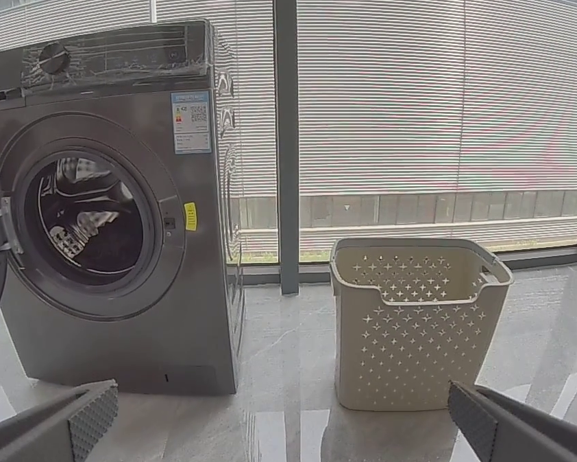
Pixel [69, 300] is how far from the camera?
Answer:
Around 72.8 cm.
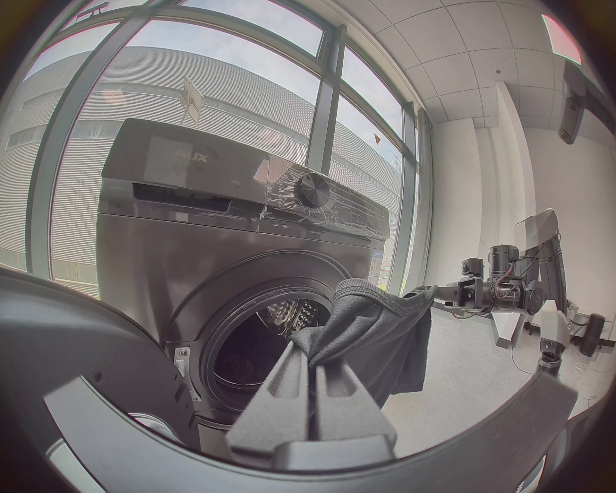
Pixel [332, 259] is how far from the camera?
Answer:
Around 32.7 cm.
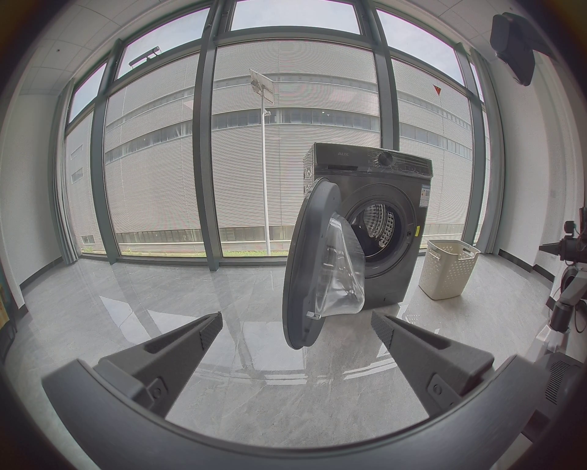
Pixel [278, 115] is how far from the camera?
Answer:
Around 104.4 cm.
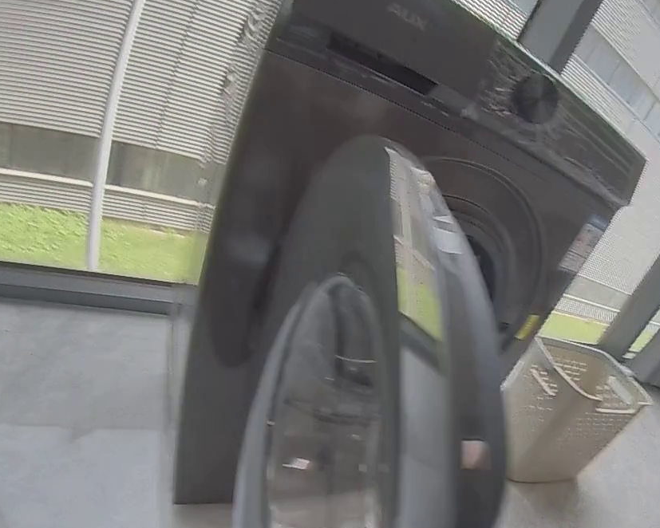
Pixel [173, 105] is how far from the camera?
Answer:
Around 98.0 cm.
